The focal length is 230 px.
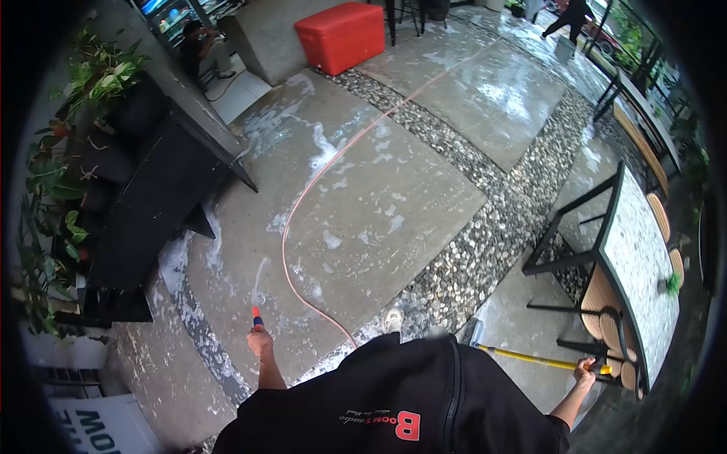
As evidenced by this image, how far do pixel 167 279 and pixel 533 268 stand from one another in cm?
291.7

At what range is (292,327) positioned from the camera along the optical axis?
4.256 ft

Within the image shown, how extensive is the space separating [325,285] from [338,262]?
0.521 ft

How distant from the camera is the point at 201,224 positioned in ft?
5.16

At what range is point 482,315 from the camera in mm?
1167

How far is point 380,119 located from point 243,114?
4.394 feet

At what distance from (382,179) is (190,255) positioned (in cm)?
163.0

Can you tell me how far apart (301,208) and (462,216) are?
3.353 ft

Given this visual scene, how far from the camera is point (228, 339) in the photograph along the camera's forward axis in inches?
51.98

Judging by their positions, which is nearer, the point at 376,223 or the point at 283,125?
the point at 376,223

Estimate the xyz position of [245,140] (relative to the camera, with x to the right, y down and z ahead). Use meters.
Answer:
(-0.993, -0.821, 1.670)

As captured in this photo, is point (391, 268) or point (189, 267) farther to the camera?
point (189, 267)

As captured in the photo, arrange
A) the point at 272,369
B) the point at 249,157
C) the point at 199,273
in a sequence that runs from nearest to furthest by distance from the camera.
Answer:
the point at 272,369, the point at 199,273, the point at 249,157

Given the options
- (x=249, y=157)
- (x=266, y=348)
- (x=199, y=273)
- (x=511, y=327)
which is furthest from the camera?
(x=249, y=157)

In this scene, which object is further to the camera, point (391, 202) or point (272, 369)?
point (391, 202)

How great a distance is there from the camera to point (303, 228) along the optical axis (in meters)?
1.44

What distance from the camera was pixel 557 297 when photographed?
1.10m

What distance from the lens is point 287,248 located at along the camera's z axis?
4.646ft

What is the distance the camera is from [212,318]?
138.2 centimetres

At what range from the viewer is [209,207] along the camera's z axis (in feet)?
5.22

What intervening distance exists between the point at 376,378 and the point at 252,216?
59.84 inches

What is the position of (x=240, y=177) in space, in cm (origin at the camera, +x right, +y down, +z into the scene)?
(-88.2, -43.1, 147.1)

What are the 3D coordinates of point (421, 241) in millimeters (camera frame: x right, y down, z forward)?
(338, 22, 1321)
